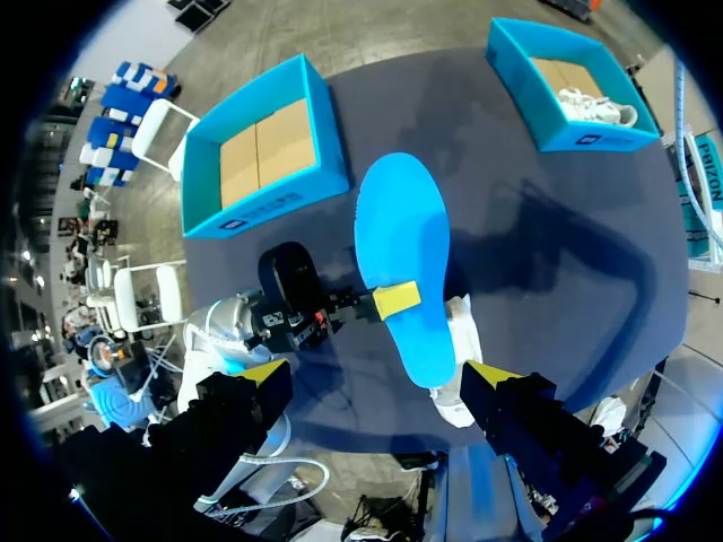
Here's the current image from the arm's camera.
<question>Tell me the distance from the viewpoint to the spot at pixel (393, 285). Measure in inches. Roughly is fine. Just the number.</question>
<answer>9</answer>
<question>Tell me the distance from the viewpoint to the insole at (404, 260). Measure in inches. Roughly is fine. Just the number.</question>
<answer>8</answer>
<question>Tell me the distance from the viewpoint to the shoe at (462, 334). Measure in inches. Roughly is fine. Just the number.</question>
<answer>15</answer>
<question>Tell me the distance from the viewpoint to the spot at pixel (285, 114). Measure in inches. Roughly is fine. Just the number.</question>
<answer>18</answer>
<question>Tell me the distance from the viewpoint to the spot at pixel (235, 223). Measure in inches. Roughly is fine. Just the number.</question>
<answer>17</answer>
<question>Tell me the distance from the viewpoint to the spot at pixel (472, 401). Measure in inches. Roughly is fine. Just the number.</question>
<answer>4</answer>
